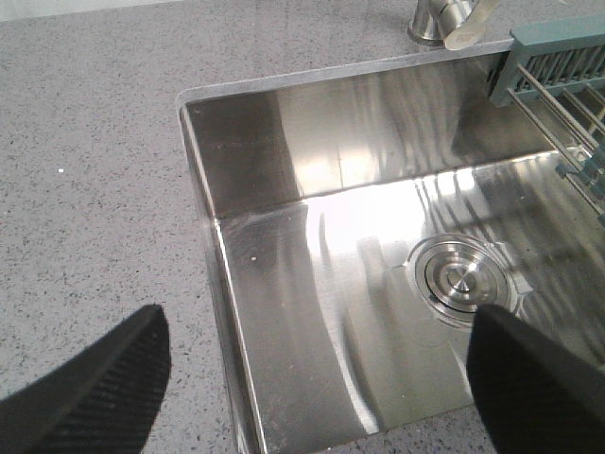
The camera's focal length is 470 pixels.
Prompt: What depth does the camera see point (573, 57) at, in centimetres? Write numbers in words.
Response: Fifty-five centimetres

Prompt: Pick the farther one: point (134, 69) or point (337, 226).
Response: Point (337, 226)

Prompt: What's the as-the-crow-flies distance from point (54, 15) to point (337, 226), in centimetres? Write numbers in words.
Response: Forty-two centimetres

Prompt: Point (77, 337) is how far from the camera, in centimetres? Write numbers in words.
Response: Thirty centimetres

